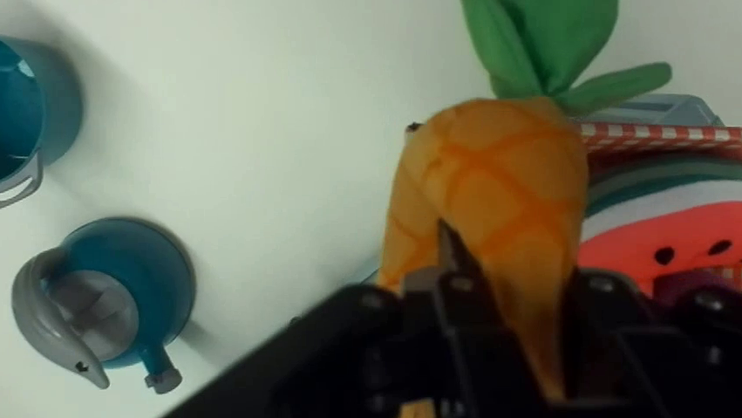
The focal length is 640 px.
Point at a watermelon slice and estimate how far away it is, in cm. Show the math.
Position in the image: (690, 211)
Endpoints: (677, 155), (704, 267)
Size in the image = √((704 - 677)² + (267 - 155)²) = 115 px
Real size ≈ 4.8 cm
Distance = focal length · real size / size in the image = 640 · 4.8 / 115 = 26.7 cm
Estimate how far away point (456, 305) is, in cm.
12.0
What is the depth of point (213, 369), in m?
0.567
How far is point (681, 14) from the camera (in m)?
0.540
